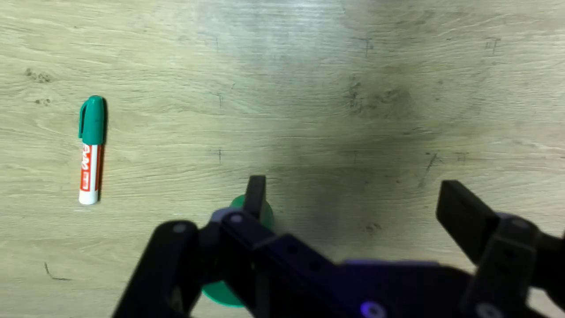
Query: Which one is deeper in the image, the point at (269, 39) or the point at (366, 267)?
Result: point at (269, 39)
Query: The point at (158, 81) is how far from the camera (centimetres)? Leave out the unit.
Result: 33.9
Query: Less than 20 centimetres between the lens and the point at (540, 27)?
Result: No
